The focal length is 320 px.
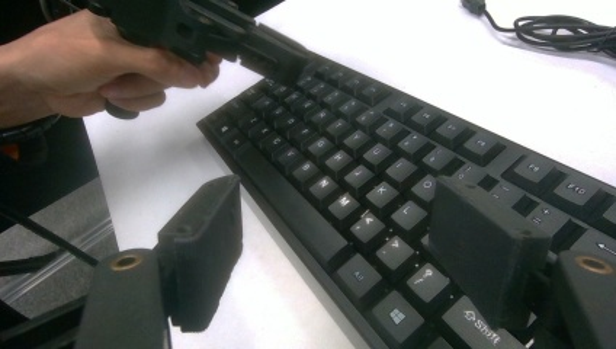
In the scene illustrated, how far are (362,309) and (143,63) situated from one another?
19.4 centimetres

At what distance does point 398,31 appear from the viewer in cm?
32.0

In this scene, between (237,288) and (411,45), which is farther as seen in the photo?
(411,45)

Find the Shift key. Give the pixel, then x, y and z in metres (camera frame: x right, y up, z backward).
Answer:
(474, 325), at (0.064, -0.057, -0.119)

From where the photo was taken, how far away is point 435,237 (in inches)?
3.74

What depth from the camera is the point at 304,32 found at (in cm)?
37.6

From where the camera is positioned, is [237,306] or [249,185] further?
[249,185]

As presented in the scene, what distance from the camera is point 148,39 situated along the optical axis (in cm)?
19.1

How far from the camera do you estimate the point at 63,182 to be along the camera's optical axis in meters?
1.216

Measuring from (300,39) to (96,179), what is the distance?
1375 mm

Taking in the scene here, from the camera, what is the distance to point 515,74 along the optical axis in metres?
0.233

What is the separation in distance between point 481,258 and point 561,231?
0.085 m

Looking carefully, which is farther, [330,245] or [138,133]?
[138,133]

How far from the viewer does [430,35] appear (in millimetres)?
299

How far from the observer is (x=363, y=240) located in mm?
155

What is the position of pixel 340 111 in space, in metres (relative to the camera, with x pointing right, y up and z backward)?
(0.023, 0.045, -0.223)

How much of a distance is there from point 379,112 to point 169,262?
0.174m

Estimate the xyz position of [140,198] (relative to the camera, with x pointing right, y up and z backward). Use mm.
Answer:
(-135, -19, -255)
